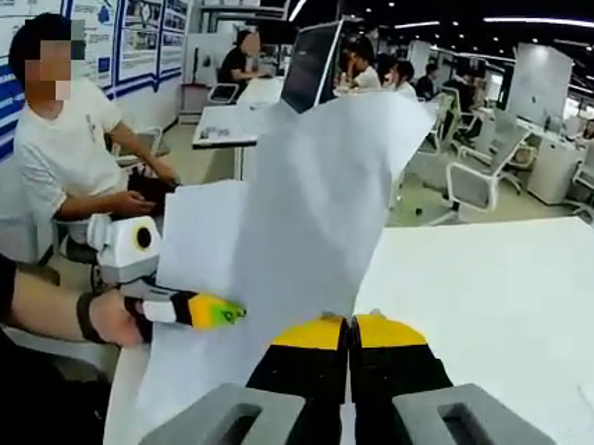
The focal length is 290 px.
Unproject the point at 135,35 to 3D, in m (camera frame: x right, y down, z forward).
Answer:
(-1.590, -1.603, 1.985)

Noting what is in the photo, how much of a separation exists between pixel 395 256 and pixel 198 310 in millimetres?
357

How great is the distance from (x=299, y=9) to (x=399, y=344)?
18.525 ft

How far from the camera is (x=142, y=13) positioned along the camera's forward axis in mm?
1948

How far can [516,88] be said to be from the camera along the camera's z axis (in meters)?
3.673

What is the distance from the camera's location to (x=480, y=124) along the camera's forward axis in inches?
130.78

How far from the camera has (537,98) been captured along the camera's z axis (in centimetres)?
339.6

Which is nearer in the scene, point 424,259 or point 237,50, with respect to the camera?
point 424,259

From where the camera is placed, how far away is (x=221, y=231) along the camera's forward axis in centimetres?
28.1

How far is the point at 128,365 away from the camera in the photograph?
0.272 meters

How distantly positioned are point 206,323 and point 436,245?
1.468 ft

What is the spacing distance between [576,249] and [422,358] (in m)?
0.788

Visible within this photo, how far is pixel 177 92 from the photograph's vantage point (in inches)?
142.19

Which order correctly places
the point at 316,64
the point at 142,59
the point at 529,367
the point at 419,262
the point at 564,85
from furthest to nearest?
the point at 564,85 → the point at 142,59 → the point at 316,64 → the point at 419,262 → the point at 529,367

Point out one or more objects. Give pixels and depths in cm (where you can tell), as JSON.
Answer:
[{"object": "white table", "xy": [543, 306], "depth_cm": 35.7}, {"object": "papers", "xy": [306, 195]}]

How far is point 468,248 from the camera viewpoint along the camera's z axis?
0.513m

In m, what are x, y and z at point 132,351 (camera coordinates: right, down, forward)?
(-0.203, 0.159, 0.289)

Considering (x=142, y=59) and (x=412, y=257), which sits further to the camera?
(x=142, y=59)
